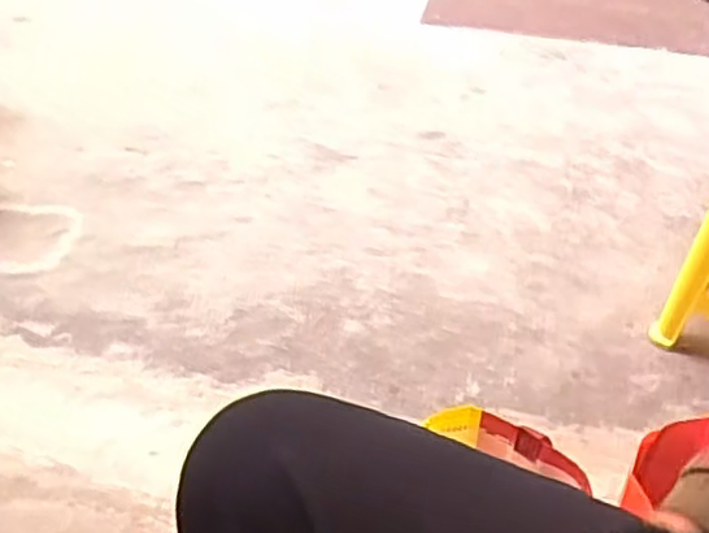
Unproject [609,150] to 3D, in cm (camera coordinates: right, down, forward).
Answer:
(56.0, -25.3, 180.4)

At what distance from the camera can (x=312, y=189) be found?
175.6 centimetres

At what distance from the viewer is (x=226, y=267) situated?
4.967 feet

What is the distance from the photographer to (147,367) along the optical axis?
4.230ft

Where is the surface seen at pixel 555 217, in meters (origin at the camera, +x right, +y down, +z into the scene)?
(0.404, -0.097, 1.651)

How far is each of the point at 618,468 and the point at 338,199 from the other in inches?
32.59

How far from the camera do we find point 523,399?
4.089 ft

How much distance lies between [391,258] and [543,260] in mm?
284

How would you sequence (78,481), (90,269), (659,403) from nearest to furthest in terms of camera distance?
(78,481)
(659,403)
(90,269)

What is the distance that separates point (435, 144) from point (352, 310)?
632 mm

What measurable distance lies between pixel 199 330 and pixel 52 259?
36.3cm

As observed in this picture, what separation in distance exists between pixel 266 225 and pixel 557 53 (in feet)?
3.367

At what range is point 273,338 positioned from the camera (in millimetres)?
1347

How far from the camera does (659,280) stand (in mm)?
1512

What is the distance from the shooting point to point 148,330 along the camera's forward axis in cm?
136.4

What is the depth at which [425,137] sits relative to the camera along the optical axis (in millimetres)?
1932

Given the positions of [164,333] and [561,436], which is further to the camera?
[164,333]

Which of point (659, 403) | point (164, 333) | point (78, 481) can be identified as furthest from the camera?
point (164, 333)

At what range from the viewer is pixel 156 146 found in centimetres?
189.4

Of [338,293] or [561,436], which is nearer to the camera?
[561,436]

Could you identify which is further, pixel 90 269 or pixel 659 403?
pixel 90 269

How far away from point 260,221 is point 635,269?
73.2 cm

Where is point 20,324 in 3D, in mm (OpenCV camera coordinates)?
(-541, 96, 1362)
